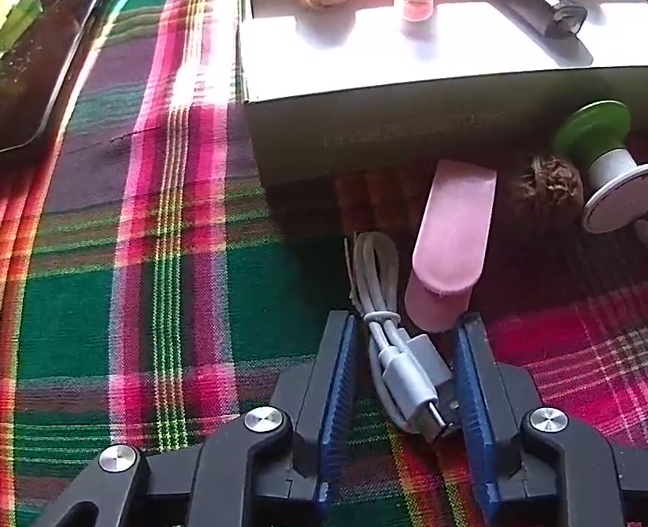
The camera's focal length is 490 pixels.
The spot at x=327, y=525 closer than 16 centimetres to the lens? Yes.
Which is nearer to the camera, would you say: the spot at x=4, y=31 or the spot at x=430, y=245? That's the spot at x=430, y=245.
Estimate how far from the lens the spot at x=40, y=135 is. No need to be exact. Approximately 17 centimetres.
